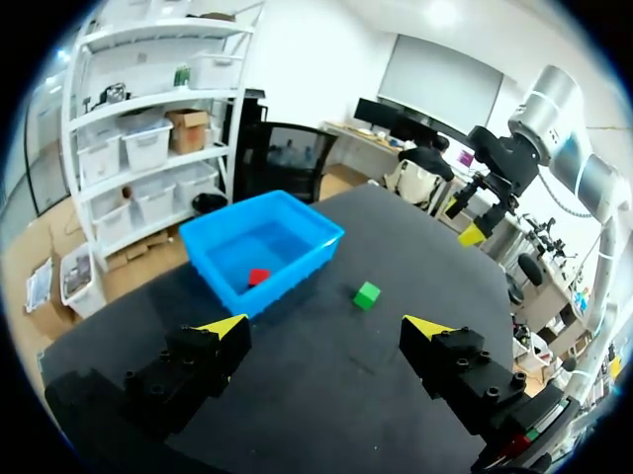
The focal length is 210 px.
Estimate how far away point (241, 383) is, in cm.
19.1
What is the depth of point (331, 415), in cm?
18.7
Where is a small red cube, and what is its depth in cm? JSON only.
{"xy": [255, 276], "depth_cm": 28.9}
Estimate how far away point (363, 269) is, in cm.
41.4
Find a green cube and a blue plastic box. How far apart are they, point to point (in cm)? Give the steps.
Green cube: pixel (368, 293), depth ~ 32.6 cm
Blue plastic box: pixel (269, 231), depth ~ 41.6 cm
Offset in the image plane ~ 21.2 cm
Depth offset = 41.6 - 32.6 = 9.0 cm
Total distance = sqrt(offset in the image plane**2 + depth offset**2) = sqrt(21.2**2 + 9.0**2) = 23.0 cm
